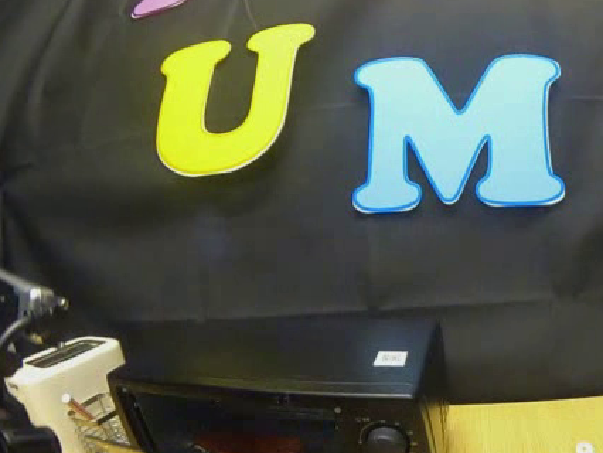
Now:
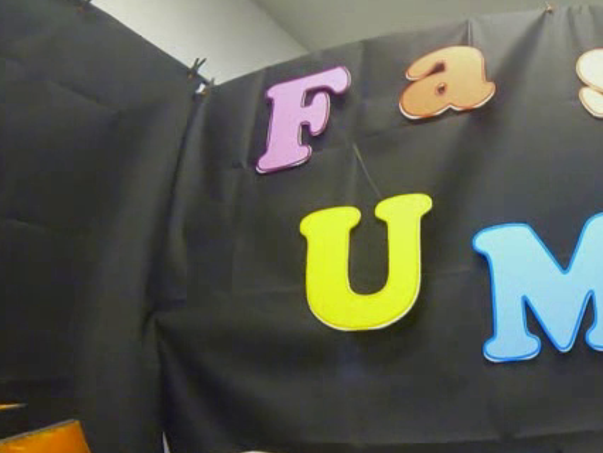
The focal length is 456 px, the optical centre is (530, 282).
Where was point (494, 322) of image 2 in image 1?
[368, 165]
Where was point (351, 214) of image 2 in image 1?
[221, 47]
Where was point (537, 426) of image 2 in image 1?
[410, 296]
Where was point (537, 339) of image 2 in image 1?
[417, 187]
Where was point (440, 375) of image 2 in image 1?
[298, 229]
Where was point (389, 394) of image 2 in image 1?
[240, 258]
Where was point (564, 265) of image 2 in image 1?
[458, 105]
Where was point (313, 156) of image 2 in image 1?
out of view
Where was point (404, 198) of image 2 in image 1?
[283, 29]
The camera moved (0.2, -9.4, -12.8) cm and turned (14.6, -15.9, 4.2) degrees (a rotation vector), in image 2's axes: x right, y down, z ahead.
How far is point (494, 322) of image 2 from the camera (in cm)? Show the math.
Same point in image 1: (368, 165)
Lens distortion: too large to triangulate
Estimated depth ≈ 86.2 cm
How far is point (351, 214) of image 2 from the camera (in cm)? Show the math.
Same point in image 1: (221, 47)
Lens distortion: too large to triangulate
Estimated depth ≈ 94.4 cm
